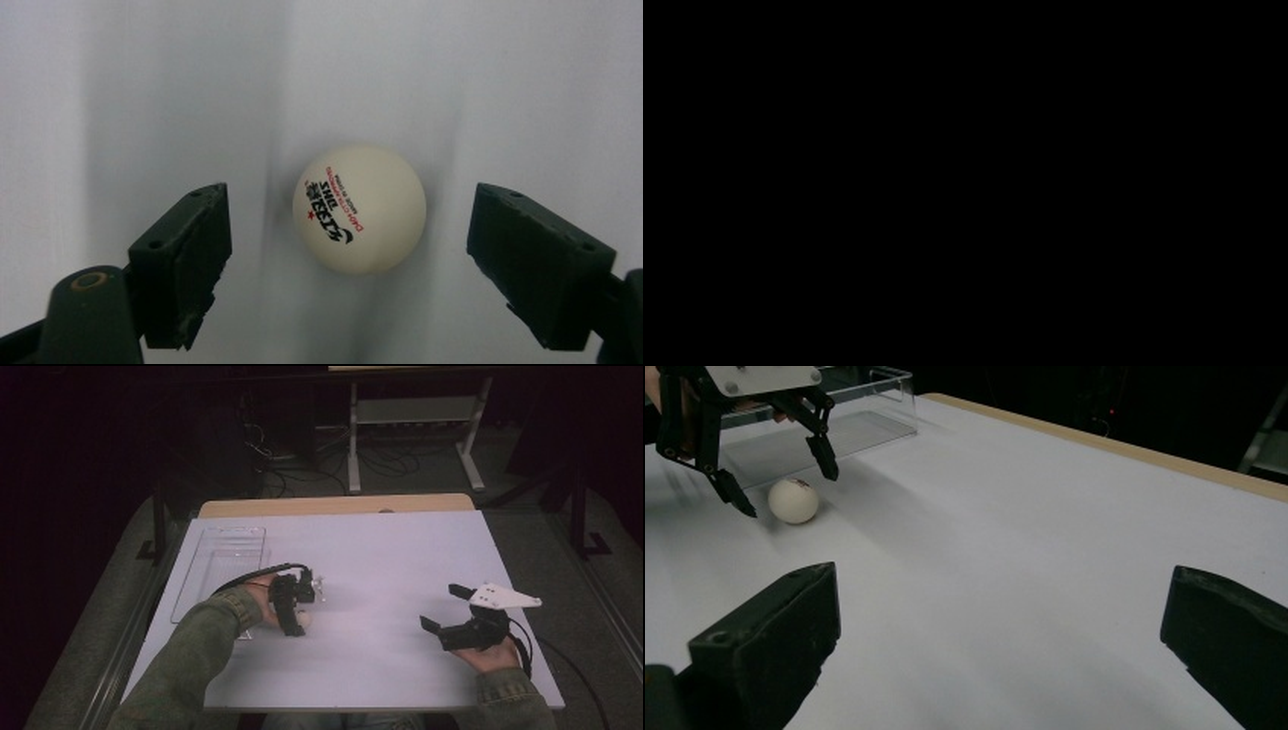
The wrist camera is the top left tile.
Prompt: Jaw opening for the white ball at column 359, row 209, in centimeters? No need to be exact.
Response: Maybe 4 centimeters.

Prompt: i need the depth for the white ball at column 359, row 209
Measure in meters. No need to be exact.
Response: The depth is 0.09 meters.

